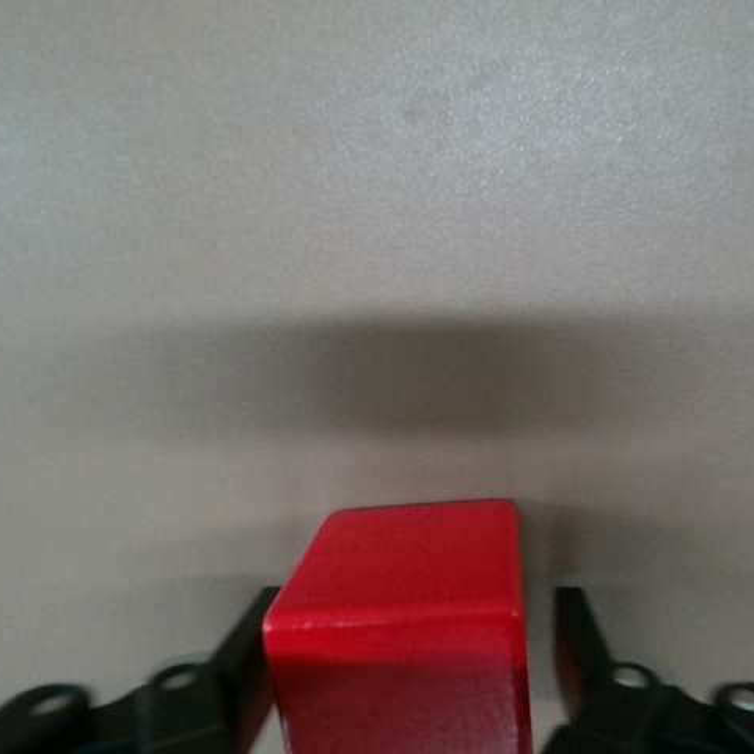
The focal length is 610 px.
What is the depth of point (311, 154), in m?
0.135
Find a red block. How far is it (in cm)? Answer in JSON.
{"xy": [395, 635], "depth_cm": 11.1}
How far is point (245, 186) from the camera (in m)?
0.137
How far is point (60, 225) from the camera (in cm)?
14.2
